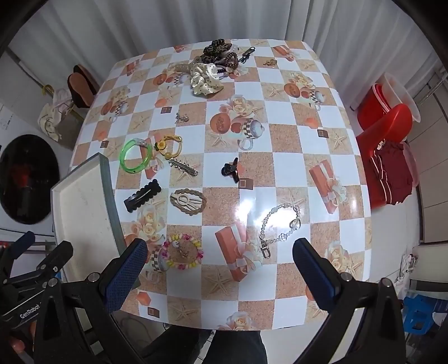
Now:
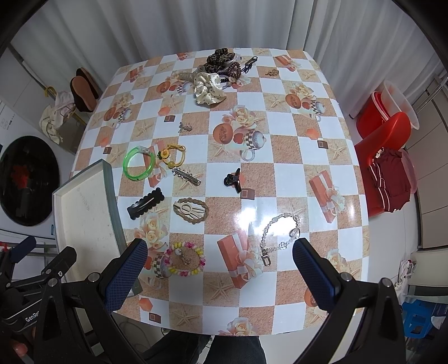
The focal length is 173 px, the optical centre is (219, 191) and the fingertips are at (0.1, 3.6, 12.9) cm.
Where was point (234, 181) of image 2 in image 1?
[232, 170]
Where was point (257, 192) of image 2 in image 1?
[255, 182]
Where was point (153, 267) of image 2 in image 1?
[151, 260]
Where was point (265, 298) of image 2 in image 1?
[265, 291]
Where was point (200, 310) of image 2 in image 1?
[199, 304]
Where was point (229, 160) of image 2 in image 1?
[226, 150]
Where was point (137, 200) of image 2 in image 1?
[134, 192]
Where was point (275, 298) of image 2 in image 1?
[275, 291]
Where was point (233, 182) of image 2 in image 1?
[231, 171]
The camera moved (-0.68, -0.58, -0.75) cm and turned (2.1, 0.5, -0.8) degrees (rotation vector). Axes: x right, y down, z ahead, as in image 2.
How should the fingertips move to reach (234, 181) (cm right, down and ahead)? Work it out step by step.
Same point in image 1: (232, 170)
Lens distortion: small
With the camera's turn undone = (232, 170) rotated by (-2.1, -0.5, 0.8) degrees = (231, 177)
Shift in y = 177 - 181 = -4 px, too small to triangulate
Depth ≈ 29.8 cm
Right of the camera = (x - centre x) × depth / focal length = (234 - 219) × 29.8 / 173 = 2.6 cm
Down from the camera = (y - centre y) × depth / focal length = (181 - 191) × 29.8 / 173 = -1.7 cm
From the fingertips = (right, down, depth) - fingertips = (2.6, -1.7, 29.8) - (0.1, 3.6, 12.9) = (2.5, -5.3, 16.9) cm
Between the fingers? no
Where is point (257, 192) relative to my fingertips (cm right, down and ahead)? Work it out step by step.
Same point in image 1: (255, 182)
Lens distortion: small
With the camera's turn undone = (255, 182) rotated by (-2.1, -0.5, 0.8) degrees = (253, 189)
Shift in x = 253 - 257 = -4 px, too small to triangulate
Depth ≈ 30.4 cm
Right of the camera = (x - centre x) × depth / focal length = (257 - 219) × 30.4 / 173 = 6.7 cm
Down from the camera = (y - centre y) × depth / focal length = (192 - 191) × 30.4 / 173 = 0.2 cm
From the fingertips = (right, down, depth) - fingertips = (6.7, 0.2, 30.4) - (0.1, 3.6, 12.9) = (6.6, -3.4, 17.5) cm
Between the fingers? no
